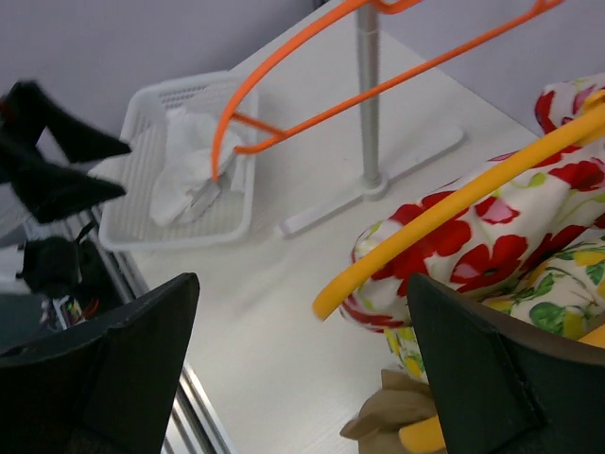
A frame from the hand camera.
To reach the rack pole at 370,132, does the poppy-print garment at 474,260 need to go left or right, judging by the image?
Answer: left
Does sliding the poppy-print garment at 474,260 across to the rack pole at 370,132 bring it closer to the camera or take it farther from the camera?
Answer: farther
To land on the rack pole at 370,132, should the poppy-print garment at 474,260 move up or down on screen?
Answer: up
